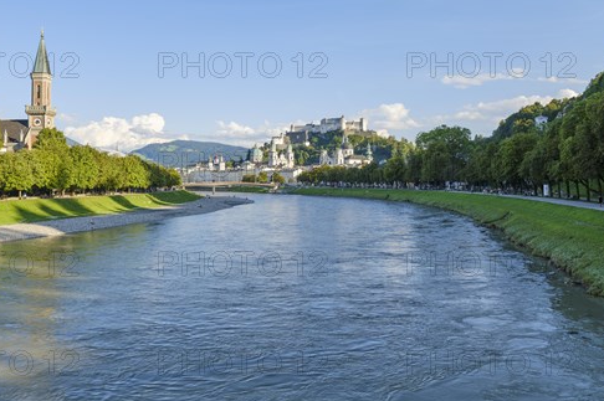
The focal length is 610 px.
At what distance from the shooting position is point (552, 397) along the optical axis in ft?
54.0

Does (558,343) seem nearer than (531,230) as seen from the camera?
Yes

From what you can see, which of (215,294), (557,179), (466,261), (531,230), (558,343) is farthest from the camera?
(557,179)

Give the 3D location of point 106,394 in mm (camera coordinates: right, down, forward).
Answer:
(-5274, 5224, 16307)

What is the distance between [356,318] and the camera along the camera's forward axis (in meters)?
25.1

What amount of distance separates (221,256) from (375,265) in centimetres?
1200

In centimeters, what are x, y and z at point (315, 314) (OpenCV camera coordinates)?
(54, 480, 2573)

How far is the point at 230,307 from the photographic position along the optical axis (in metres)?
27.0

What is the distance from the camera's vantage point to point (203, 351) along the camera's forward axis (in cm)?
2030

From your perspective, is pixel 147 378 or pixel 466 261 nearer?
pixel 147 378

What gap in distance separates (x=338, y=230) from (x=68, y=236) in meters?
29.0

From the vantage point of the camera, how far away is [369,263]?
41.1 metres

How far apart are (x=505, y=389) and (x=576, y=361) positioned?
3746 mm

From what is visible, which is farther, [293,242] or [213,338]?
[293,242]

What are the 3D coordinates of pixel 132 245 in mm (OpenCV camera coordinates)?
(-14970, 3953, 53439)

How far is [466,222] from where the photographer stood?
7738cm

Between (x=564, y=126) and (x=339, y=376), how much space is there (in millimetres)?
69961

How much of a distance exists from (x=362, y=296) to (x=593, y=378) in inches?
517

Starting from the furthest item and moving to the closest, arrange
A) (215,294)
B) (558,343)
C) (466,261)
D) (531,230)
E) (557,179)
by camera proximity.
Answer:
(557,179) → (531,230) → (466,261) → (215,294) → (558,343)

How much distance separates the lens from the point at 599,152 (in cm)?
6087

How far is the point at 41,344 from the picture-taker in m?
21.0

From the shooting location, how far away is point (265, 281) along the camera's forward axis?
111ft

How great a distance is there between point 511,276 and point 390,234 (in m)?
28.0
